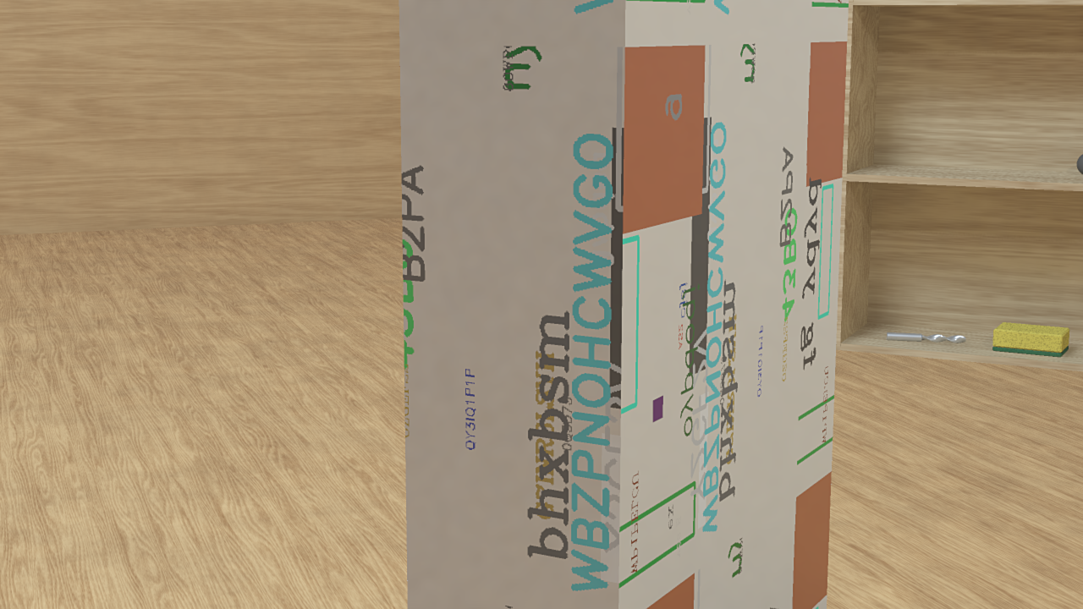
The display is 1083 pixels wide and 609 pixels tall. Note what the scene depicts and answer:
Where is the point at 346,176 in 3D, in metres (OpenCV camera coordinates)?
(-0.456, -0.299, 3.630)

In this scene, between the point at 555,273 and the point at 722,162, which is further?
the point at 722,162

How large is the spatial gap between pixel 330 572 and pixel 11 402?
75.5 centimetres

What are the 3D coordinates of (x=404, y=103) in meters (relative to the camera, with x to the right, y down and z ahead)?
(-0.021, -0.031, 0.242)

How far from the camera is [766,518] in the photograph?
291 mm

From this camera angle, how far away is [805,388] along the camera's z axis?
303 mm

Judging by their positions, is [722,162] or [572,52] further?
[722,162]

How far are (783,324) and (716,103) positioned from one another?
0.054m

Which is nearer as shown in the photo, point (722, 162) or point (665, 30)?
point (665, 30)

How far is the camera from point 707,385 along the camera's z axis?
10.24 inches

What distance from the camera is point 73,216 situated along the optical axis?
135.02 inches

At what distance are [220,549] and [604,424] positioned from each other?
3.878 ft

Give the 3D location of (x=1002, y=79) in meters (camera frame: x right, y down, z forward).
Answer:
(0.656, -0.321, 2.211)

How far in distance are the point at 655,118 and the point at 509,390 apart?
0.155 ft

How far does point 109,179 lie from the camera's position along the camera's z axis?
135.57 inches

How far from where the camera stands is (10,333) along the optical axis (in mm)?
2307

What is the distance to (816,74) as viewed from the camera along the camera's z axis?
29.3 centimetres

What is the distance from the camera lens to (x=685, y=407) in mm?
253

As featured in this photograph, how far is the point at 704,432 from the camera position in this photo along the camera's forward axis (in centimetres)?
26.1

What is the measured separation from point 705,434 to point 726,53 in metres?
0.063

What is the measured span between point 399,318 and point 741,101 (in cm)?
218.6
